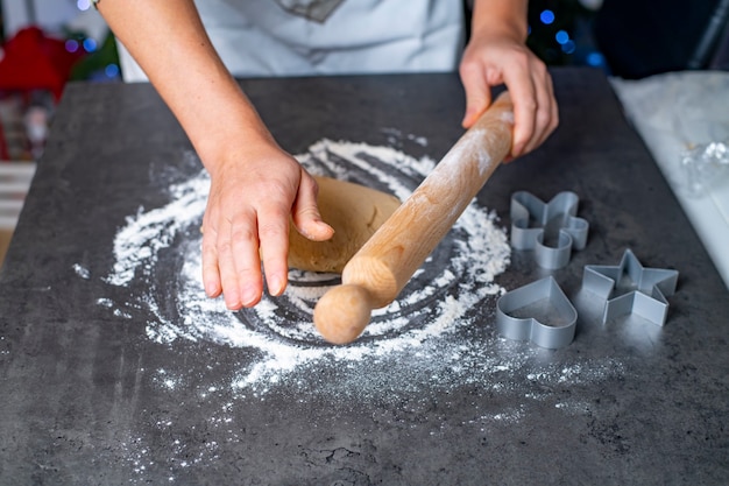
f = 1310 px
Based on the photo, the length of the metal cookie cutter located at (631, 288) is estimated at 0.077 meters.
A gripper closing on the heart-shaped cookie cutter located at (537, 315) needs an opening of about 0.068 meters.
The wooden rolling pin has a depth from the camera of 1.005 meters.
